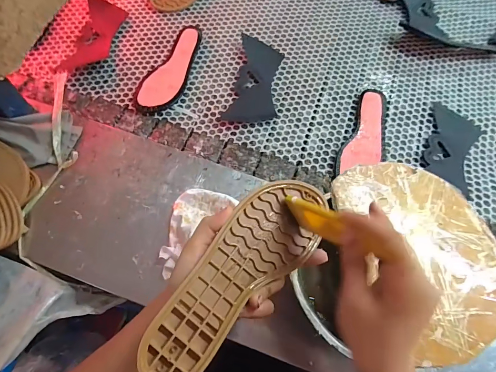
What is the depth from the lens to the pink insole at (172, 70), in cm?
57.6
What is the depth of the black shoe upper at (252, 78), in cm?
58.0
